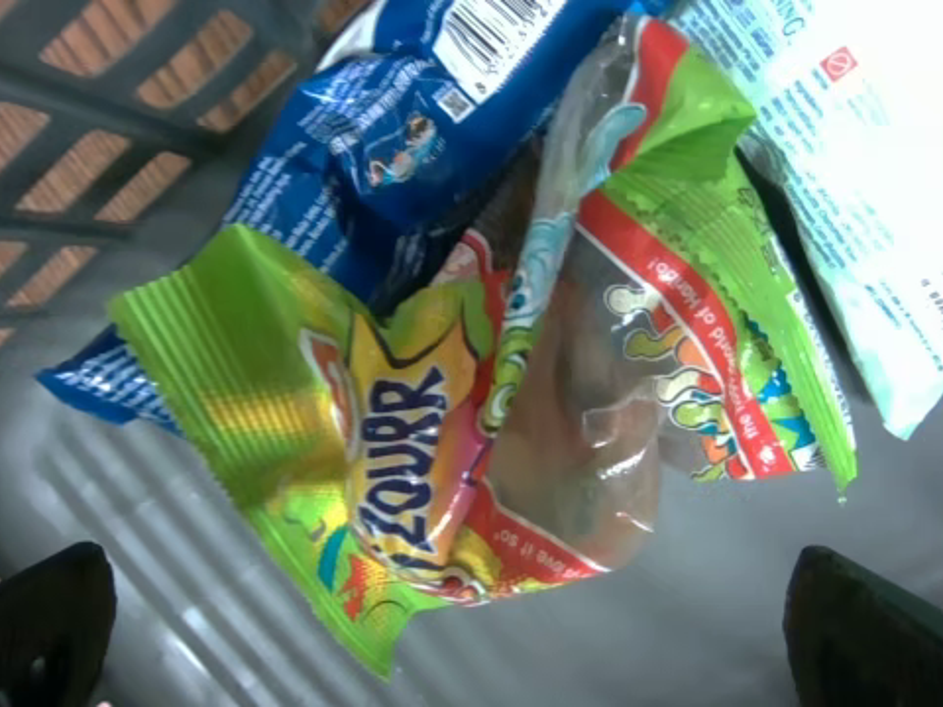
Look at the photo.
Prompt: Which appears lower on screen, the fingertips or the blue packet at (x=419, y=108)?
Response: The fingertips

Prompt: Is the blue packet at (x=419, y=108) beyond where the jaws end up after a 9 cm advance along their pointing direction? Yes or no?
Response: No

